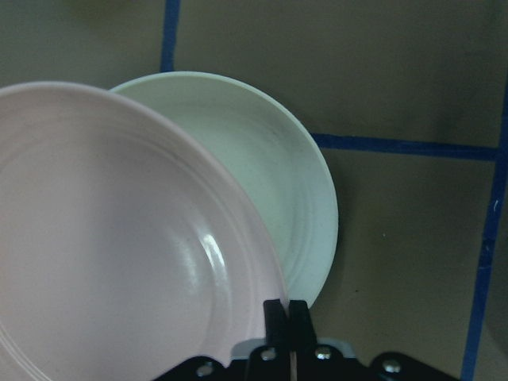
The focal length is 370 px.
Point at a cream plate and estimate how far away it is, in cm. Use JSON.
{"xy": [265, 147], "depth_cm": 24.7}
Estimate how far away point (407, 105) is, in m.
0.259
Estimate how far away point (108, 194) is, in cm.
19.0
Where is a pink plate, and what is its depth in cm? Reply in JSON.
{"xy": [140, 266], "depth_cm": 19.4}
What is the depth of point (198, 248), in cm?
19.4
